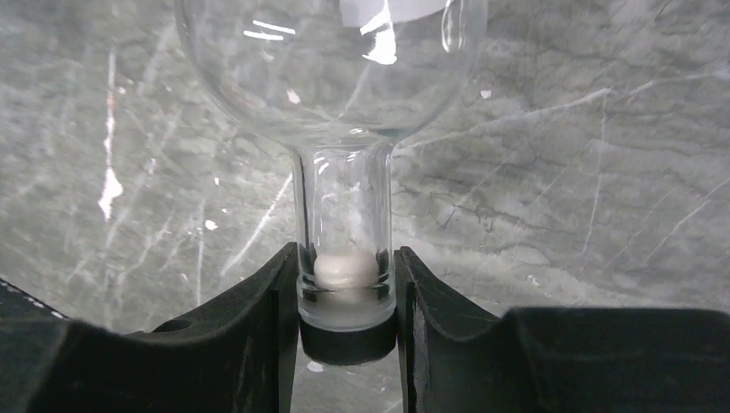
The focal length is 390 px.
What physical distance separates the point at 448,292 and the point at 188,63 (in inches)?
7.66

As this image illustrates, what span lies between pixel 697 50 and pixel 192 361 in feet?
0.61

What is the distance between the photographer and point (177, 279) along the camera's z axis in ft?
0.85

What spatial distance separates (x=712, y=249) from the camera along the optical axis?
0.506 feet

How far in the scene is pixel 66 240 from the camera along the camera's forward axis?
28.8cm

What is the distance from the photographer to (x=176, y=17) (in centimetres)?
20.8

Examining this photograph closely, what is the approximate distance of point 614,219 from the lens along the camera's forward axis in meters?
0.16

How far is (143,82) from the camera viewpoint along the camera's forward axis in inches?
8.94

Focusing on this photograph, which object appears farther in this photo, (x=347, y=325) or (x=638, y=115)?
(x=638, y=115)

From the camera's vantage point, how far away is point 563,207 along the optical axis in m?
0.17

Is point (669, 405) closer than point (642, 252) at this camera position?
Yes

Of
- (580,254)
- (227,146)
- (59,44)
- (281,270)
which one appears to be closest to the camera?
(281,270)

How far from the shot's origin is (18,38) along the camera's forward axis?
0.25 m

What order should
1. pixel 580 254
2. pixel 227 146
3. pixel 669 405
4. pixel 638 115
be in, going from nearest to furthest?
pixel 669 405, pixel 638 115, pixel 580 254, pixel 227 146

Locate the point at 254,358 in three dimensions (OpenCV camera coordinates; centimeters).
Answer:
(-2.2, 3.0, 7.8)

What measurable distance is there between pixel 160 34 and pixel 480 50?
0.17 m

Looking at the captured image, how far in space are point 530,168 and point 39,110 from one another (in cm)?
31.1

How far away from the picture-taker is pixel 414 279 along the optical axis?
0.10 meters

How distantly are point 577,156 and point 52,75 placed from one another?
12.19 inches

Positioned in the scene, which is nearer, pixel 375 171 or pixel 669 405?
pixel 669 405

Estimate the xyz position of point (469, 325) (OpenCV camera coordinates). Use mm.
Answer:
(19, 21, 71)

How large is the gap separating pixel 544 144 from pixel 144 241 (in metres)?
0.25

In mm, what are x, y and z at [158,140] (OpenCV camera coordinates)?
(-124, -40, 234)
